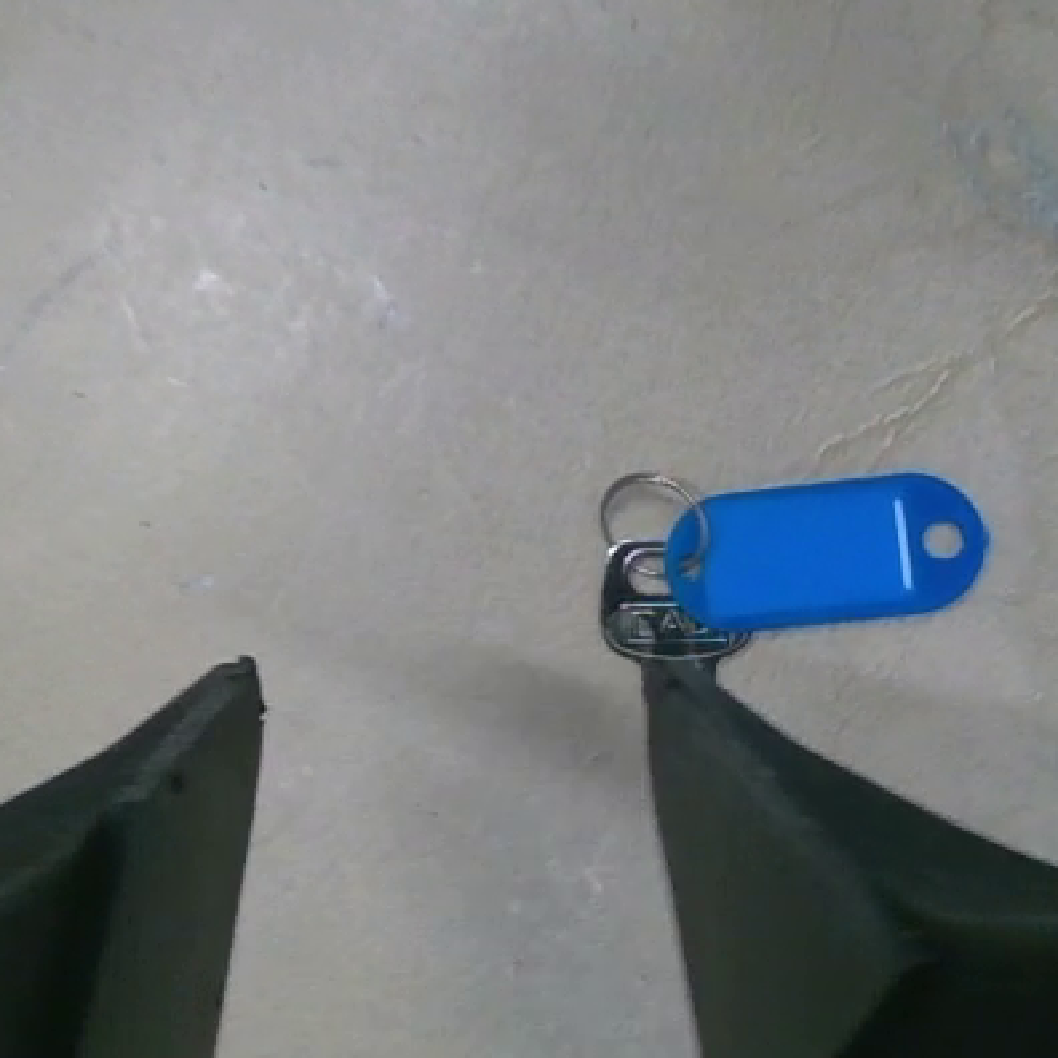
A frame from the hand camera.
Give your best guess for how wide the blue tag is.
A. 0.9 in
B. 1.6 in
C. 6.1 in
D. 3.2 in
Answer:
A
how long the blue tag in real life
A. 1.9 in
B. 3.7 in
Answer:
A
